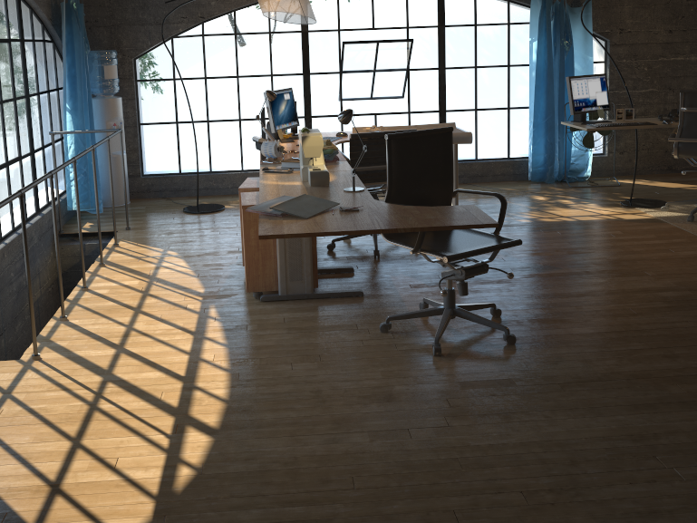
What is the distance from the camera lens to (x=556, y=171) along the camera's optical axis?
7981 millimetres

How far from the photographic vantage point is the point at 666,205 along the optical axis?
6.63 metres

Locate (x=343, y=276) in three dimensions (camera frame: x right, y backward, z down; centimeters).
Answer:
(-3, -512, 9)

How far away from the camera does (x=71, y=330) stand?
4.30 metres

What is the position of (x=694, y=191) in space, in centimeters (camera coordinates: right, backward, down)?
(314, -741, -64)

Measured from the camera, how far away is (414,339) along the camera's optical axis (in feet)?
13.4

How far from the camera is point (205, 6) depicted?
740cm

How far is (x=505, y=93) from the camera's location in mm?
17474

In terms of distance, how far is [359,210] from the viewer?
354cm

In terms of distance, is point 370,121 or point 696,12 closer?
point 696,12

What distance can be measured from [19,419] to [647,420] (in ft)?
8.19

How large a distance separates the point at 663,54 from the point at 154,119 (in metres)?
17.4

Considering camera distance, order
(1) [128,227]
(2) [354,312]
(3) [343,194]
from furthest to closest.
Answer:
(1) [128,227]
(2) [354,312]
(3) [343,194]

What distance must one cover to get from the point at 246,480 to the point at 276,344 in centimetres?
124

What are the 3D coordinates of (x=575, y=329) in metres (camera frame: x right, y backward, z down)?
(1.14, -4.16, 0.33)

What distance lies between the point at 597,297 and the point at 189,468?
2.65m

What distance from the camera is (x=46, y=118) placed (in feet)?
70.0

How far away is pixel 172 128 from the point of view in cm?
2255

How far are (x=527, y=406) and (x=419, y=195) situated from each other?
1275 millimetres

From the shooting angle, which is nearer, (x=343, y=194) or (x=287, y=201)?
(x=287, y=201)

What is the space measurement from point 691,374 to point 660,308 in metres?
0.87

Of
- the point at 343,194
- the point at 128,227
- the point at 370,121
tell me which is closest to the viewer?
the point at 343,194

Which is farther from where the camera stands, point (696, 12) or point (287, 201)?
point (696, 12)
